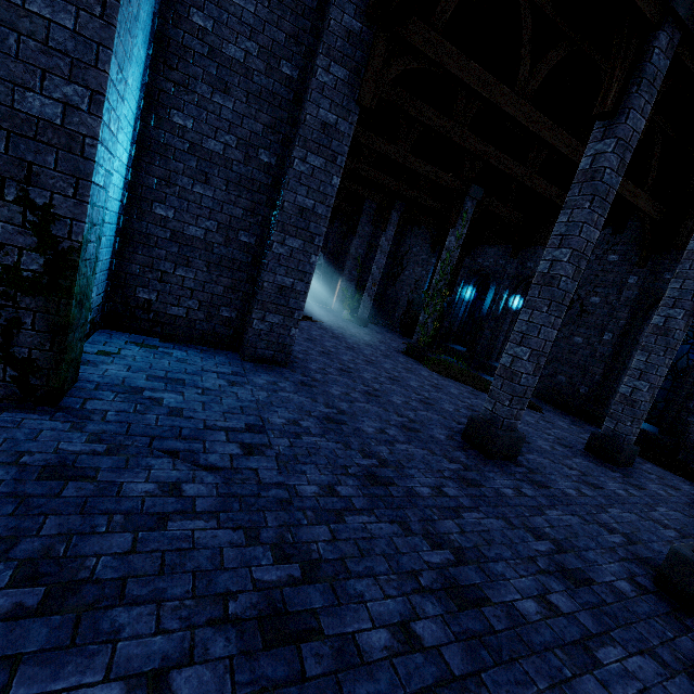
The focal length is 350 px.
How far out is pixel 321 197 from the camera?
22.1 ft

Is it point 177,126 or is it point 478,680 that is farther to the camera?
point 177,126

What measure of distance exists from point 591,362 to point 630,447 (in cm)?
516

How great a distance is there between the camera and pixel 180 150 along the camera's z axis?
6.08m

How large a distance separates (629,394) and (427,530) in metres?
6.91

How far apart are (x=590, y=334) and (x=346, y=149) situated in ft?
35.1

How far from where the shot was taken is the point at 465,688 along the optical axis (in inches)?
82.2

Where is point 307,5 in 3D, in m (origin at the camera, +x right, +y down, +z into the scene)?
(-0.71, -6.09, 6.20)

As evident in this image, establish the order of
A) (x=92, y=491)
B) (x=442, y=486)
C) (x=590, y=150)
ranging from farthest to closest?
1. (x=590, y=150)
2. (x=442, y=486)
3. (x=92, y=491)

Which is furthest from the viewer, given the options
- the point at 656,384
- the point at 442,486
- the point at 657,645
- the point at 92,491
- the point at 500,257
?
the point at 500,257

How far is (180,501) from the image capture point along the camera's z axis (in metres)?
2.85

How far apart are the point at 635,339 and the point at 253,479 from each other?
41.2 ft

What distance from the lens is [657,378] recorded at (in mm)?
7426

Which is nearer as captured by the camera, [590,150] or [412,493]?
[412,493]

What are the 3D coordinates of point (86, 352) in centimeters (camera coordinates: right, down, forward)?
(-392, 9, 521)

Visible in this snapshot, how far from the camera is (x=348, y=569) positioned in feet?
8.82

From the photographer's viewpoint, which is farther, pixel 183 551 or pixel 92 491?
pixel 92 491

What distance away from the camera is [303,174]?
6484 millimetres

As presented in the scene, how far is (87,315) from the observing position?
405 cm

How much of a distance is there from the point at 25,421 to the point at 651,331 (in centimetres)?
1058

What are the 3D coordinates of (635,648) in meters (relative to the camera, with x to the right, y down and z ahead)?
(2.31, 2.42, 2.78)

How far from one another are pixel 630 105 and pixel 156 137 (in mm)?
7353

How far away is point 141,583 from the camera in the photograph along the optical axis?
6.93 feet
